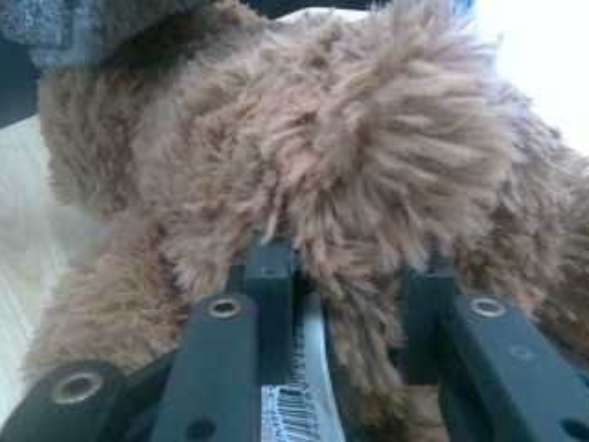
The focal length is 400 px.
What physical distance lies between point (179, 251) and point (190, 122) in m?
0.04

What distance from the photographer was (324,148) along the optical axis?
84 millimetres

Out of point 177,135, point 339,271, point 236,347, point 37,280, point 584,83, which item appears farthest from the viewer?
point 584,83

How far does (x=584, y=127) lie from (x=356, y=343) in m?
0.27

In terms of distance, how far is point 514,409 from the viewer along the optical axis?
0.159 ft

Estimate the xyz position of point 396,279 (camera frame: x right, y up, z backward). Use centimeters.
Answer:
(2.1, -1.2, -8.1)

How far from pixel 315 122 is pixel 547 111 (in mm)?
271

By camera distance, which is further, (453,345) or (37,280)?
(37,280)

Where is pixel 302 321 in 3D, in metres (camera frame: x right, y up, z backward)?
(0.002, -0.021, -0.082)

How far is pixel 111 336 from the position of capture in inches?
3.81

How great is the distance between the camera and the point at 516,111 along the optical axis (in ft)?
0.28

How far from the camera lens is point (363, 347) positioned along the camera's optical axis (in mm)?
82

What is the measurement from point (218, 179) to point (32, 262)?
206 millimetres

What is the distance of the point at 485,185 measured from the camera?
81mm

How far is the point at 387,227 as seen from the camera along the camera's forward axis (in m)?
0.08

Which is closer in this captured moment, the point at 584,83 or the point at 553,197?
the point at 553,197

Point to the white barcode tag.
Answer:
(299, 406)

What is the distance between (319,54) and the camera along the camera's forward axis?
0.09 meters
